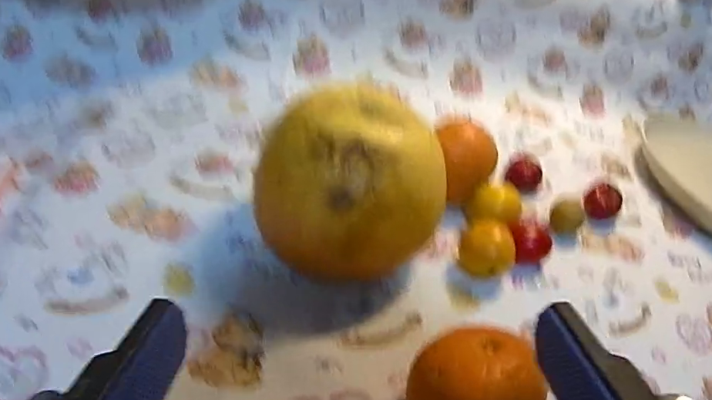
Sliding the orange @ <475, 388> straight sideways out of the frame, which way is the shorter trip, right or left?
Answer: right
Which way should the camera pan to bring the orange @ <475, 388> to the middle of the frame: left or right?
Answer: right
